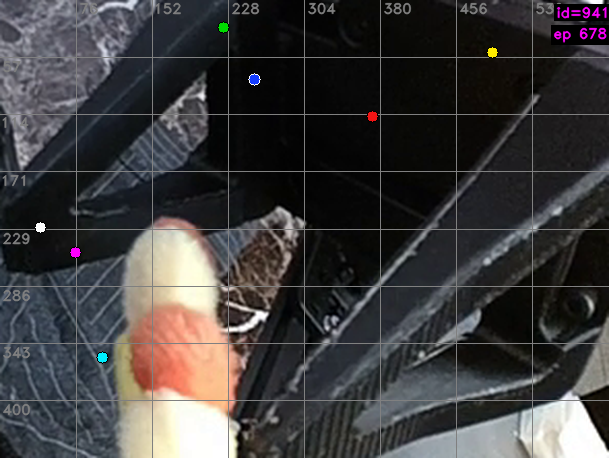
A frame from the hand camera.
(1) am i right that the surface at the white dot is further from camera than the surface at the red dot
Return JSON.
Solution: {"value": false}
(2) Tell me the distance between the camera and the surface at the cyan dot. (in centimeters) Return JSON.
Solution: {"value_cm": 32.6}
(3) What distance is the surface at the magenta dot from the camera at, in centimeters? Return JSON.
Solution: {"value_cm": 13.2}
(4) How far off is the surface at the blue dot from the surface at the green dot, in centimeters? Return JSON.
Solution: {"value_cm": 1.7}
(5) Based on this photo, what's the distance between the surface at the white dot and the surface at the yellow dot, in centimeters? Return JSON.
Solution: {"value_cm": 8.7}
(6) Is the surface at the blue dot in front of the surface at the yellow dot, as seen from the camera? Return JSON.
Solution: {"value": false}
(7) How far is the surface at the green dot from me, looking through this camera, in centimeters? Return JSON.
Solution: {"value_cm": 13.7}
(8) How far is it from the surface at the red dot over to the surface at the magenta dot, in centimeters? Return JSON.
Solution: {"value_cm": 6.7}
